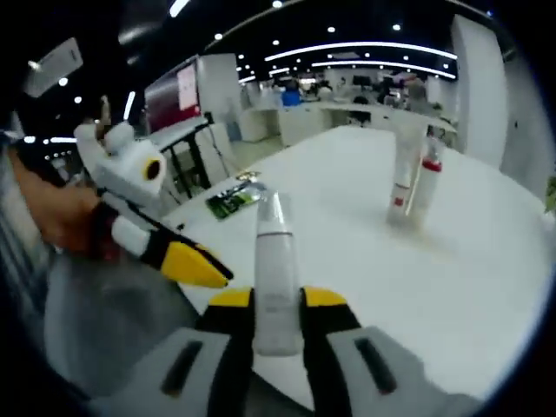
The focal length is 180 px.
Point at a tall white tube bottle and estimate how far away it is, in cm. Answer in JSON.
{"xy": [402, 181], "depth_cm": 24.4}
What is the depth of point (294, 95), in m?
2.672
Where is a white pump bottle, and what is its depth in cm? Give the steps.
Location: (275, 276)
Endpoints: (254, 272), (297, 272)
Size in the image = 297 - 254 = 43 px
Real size ≈ 2.7 cm
Distance from the camera = focal length · real size / size in the image = 180 · 2.7 / 43 = 11.3 cm
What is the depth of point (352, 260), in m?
0.246
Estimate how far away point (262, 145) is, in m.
3.382
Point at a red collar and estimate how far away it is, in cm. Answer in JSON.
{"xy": [432, 165], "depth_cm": 20.4}
